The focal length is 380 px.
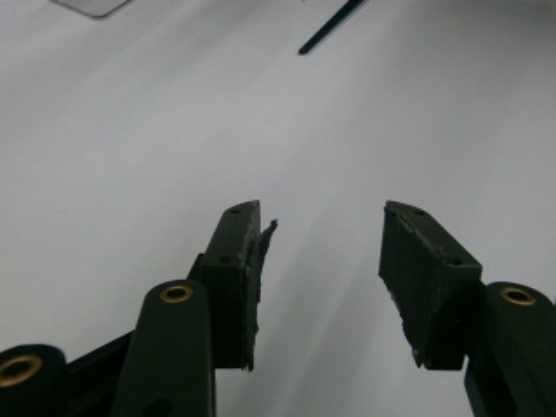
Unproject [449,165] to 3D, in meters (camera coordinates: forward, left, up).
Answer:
(0.207, -0.096, 0.024)

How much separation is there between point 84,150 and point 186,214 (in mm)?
74

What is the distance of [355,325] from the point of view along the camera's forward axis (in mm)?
160

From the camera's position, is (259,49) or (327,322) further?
(259,49)

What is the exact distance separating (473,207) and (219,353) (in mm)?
165

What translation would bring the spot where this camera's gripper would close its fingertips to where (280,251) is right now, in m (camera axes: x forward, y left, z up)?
(0.066, 0.012, -0.013)

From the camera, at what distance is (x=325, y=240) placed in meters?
0.182

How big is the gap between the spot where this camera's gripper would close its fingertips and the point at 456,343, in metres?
0.049

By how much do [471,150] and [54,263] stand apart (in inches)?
8.86

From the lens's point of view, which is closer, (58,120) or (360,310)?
(360,310)

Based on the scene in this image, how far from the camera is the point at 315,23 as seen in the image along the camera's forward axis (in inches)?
10.92

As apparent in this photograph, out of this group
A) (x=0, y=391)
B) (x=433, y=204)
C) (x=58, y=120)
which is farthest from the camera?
(x=58, y=120)

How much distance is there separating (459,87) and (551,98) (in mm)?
60

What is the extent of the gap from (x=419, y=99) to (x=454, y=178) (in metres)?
0.062

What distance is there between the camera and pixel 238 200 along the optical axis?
7.63 inches

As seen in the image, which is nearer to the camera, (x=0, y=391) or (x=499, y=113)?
(x=0, y=391)

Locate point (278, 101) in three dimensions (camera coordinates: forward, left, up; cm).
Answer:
(23.3, -0.1, 6.6)

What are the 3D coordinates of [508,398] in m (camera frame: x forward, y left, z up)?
(0.060, -0.038, -0.031)

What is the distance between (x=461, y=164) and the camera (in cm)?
20.8

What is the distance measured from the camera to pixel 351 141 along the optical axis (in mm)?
216

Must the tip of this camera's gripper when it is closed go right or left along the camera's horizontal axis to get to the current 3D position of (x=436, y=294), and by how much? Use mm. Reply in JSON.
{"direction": "right", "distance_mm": 17}

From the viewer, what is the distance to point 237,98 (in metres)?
0.233

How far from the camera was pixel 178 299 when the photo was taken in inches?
2.76

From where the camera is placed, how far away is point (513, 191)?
0.198 metres

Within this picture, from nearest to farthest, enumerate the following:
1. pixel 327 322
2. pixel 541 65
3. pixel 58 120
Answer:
pixel 327 322 → pixel 58 120 → pixel 541 65

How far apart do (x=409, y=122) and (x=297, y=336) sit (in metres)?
0.144

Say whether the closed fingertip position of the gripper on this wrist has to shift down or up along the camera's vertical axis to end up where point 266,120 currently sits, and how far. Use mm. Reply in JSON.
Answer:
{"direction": "up", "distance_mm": 59}
